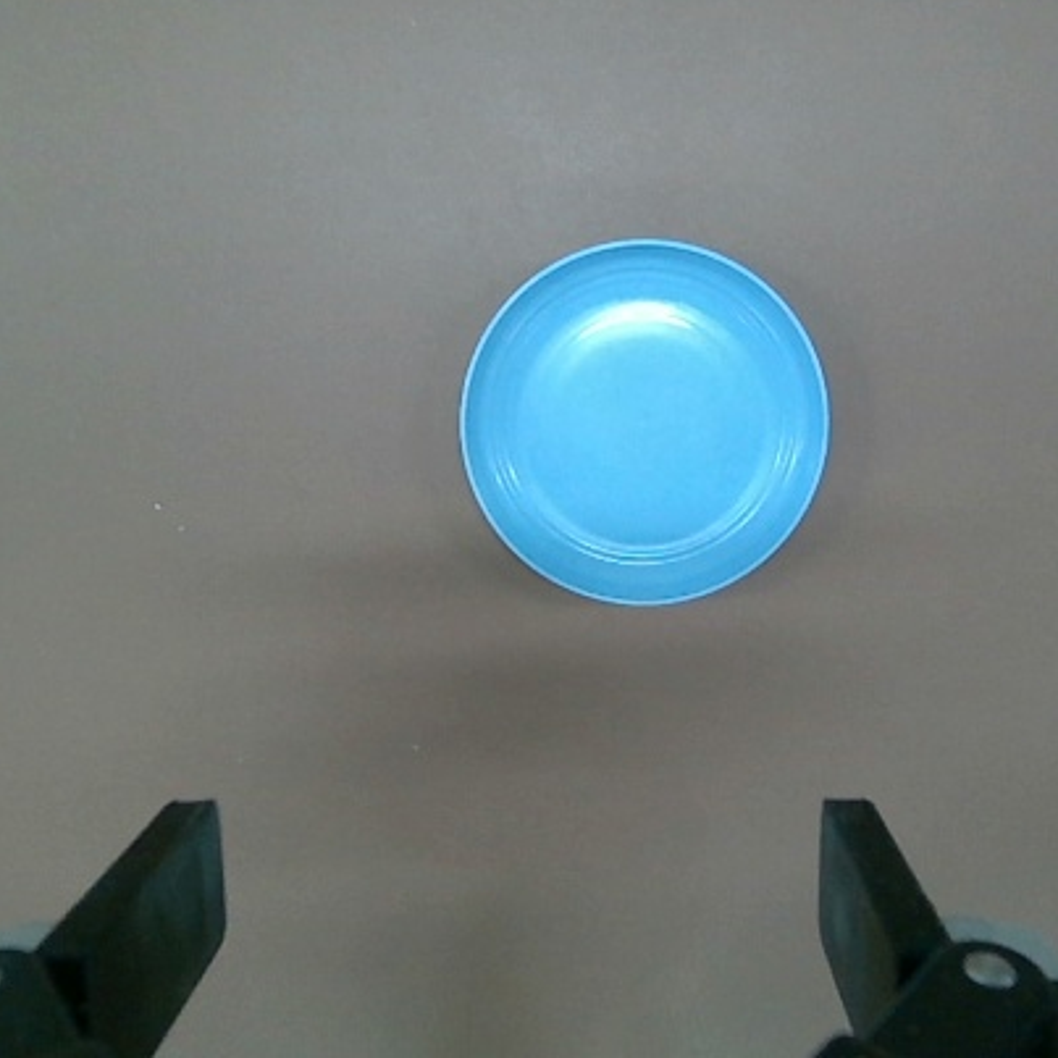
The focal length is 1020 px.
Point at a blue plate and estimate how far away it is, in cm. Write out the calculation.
Location: (647, 421)
Edge pixels: (460, 422), (828, 422)
Apparent span = 828 - 460 = 368 px
Actual span ≈ 19.7 cm
Depth = focal length × actual span / apparent span = 1020 × 19.7 / 368 = 54.6 cm
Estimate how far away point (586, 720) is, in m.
0.59
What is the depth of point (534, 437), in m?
0.56
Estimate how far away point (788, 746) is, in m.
0.59
